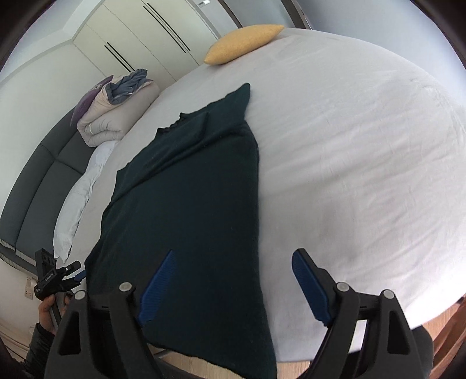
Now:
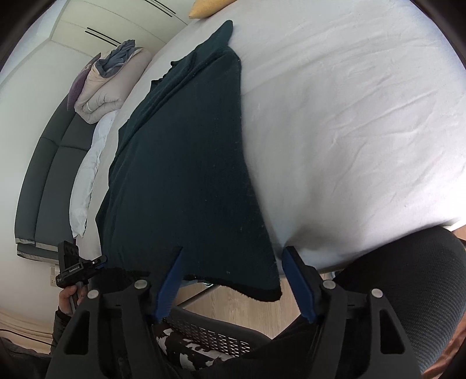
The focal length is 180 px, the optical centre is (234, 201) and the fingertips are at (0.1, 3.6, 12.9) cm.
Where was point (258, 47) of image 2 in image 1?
[277, 135]
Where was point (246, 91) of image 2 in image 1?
[263, 196]
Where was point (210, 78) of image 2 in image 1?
[224, 162]
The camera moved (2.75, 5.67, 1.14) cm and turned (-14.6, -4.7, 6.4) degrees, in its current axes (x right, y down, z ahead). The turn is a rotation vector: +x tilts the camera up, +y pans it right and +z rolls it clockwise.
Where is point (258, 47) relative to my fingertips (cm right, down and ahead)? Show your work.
Same point in image 1: (277, 135)
Lens distortion: too large to triangulate
Estimated depth ≈ 15.5 cm
Right of the camera ≈ 2.9 cm
Down from the camera ≈ -18.4 cm
From the fingertips = (right, down, depth) - fingertips = (2.9, -18.4, 15.5) - (0.1, 3.6, 12.9) = (2.8, -22.0, 2.6) cm
Would the fingertips close on that exact spot? no
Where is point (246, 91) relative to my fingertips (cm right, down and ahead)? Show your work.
Same point in image 1: (263, 196)
Lens distortion: too large to triangulate
Estimated depth ≈ 14.6 cm
Right of the camera ≈ 1.2 cm
Down from the camera ≈ -10.4 cm
From the fingertips = (right, down, depth) - fingertips = (1.2, -10.4, 14.6) - (0.1, 3.6, 12.9) = (1.1, -14.0, 1.7) cm
Would the fingertips close on that exact spot? no
